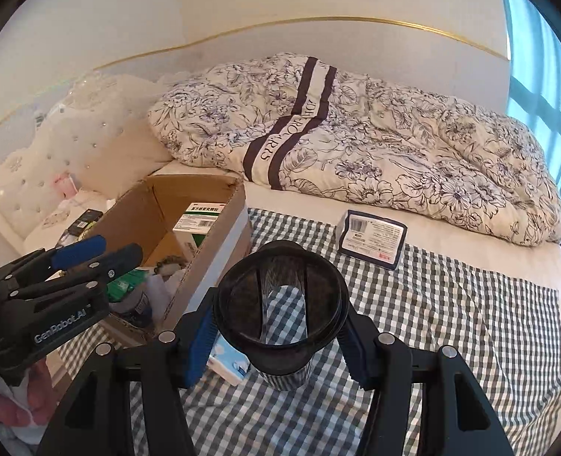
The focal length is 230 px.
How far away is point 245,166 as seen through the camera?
2.086 ft

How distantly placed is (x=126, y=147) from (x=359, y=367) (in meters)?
1.060

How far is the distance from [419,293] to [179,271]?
39.4cm

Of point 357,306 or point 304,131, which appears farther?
point 304,131

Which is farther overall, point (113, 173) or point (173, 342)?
point (113, 173)

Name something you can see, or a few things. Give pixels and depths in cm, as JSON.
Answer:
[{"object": "floral quilt", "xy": [351, 140], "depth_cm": 65.9}, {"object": "barcoded packet", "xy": [372, 237], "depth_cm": 37.2}, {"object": "dark tumbler", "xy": [281, 311], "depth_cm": 32.6}, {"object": "checked cloth", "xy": [444, 319], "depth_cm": 27.4}, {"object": "blue tissue pack", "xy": [229, 363], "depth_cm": 22.4}]

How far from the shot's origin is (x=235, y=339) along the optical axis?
9.1cm

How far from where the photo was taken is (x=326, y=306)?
100 mm

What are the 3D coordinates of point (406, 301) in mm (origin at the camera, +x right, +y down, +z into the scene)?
(205, 117, 318)

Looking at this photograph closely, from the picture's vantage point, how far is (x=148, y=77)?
1.030 meters

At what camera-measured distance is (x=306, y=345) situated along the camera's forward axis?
8.6cm

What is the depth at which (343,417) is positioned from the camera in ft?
0.654

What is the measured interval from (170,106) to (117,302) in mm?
795

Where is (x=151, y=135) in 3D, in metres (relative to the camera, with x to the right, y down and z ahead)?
(-0.540, -0.392, 0.797)

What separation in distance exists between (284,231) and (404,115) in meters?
0.586

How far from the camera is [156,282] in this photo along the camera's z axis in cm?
28.9

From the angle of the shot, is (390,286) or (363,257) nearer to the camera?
(390,286)

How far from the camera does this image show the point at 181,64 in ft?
4.009
